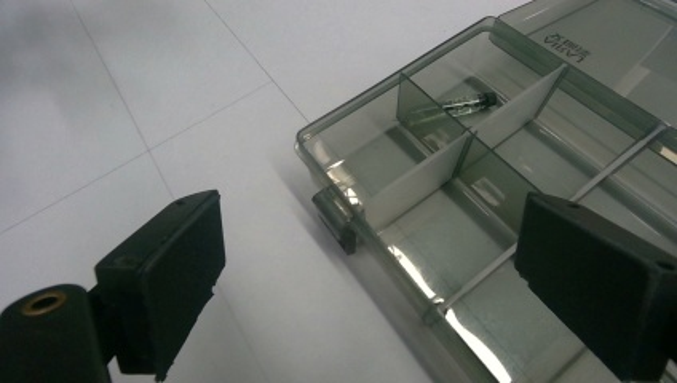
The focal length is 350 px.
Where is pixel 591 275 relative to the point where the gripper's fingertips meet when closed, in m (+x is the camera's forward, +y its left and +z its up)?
(-0.042, -0.043, -0.011)

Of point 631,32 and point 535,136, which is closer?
point 535,136

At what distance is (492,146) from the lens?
190mm

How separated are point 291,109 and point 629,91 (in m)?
0.205

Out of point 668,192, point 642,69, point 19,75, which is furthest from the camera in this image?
point 19,75

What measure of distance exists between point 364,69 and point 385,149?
6.8 cm

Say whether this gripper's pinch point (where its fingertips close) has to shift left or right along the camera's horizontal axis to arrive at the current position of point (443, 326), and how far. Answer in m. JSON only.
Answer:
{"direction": "right", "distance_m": 0.029}

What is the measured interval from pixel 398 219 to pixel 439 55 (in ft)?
0.299

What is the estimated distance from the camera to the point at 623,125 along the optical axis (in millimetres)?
161

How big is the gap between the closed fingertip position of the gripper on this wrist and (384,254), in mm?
35

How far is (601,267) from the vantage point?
68 mm

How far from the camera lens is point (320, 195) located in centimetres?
15.8

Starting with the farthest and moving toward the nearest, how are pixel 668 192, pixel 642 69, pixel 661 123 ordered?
1. pixel 642 69
2. pixel 668 192
3. pixel 661 123

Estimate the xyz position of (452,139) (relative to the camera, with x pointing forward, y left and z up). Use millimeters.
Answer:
(170, -56, 25)

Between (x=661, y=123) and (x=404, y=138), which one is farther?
(x=404, y=138)

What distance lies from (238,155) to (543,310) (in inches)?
7.08

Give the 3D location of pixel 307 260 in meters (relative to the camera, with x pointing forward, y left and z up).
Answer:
(0.177, 0.016, -0.036)

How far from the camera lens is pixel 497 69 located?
22.3 cm

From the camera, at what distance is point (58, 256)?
0.626 ft

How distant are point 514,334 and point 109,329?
155 mm

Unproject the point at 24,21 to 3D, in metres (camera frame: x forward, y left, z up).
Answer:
(0.293, 0.265, 0.144)

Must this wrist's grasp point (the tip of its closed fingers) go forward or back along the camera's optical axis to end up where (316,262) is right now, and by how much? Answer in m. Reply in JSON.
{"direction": "forward", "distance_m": 0.064}

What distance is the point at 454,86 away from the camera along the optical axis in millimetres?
220

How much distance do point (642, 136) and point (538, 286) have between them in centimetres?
11.4

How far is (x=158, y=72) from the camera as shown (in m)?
0.252

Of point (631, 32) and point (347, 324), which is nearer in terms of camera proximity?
point (347, 324)

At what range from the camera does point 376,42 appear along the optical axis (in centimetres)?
24.6
